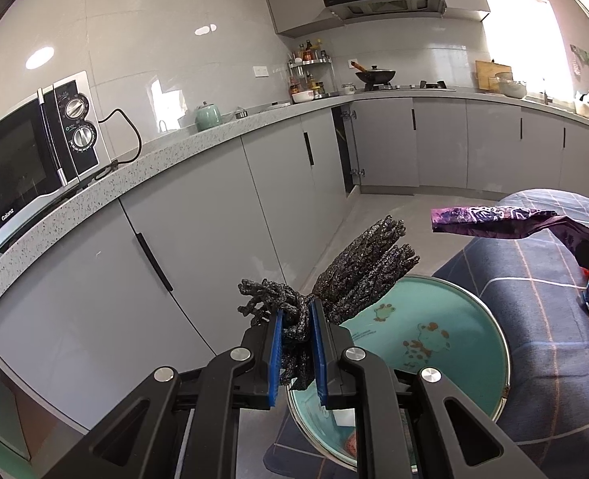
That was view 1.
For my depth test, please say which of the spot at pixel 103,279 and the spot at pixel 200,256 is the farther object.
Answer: The more distant is the spot at pixel 200,256.
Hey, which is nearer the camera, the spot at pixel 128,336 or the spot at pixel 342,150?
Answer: That would be the spot at pixel 128,336.
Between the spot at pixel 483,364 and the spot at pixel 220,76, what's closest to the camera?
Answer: That would be the spot at pixel 483,364.
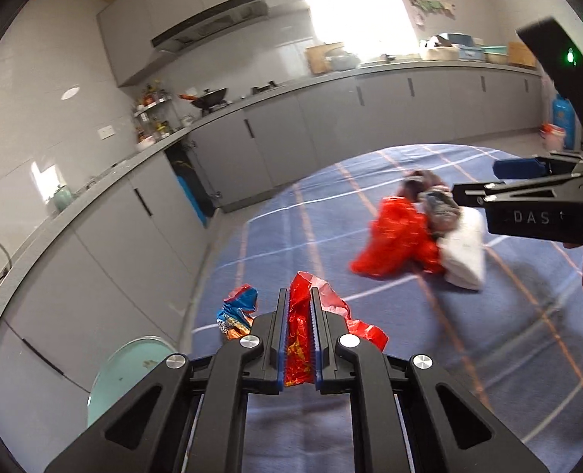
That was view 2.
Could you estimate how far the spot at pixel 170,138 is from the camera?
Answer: 124.8 centimeters or so.
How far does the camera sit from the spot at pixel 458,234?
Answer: Roughly 18.5 centimeters.
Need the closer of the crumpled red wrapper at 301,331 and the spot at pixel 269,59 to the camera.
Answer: Going with the crumpled red wrapper at 301,331.
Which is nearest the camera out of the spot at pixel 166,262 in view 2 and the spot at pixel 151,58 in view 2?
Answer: Should be the spot at pixel 166,262 in view 2.
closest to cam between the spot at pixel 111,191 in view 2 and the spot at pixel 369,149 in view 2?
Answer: The spot at pixel 111,191 in view 2.
